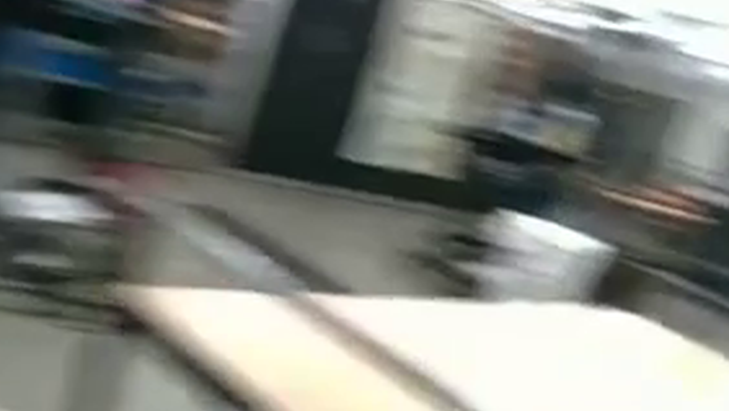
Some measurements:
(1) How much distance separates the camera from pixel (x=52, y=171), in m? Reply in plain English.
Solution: Pixel (x=52, y=171) appears at a camera distance of 3.865 m.
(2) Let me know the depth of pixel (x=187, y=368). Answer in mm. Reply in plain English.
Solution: Seen from the camera, pixel (x=187, y=368) lies at a depth of 270 mm.
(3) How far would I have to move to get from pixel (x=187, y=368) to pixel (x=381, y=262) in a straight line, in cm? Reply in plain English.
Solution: The estimated distance from pixel (x=381, y=262) to pixel (x=187, y=368) is 422.5 cm.
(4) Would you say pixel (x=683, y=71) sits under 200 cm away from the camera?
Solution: No
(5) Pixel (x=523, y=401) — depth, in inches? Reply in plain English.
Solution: The depth of pixel (x=523, y=401) is 12.7 in.
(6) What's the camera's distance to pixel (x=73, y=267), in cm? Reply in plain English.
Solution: The z-distance from the camera to pixel (x=73, y=267) is 309.7 cm.
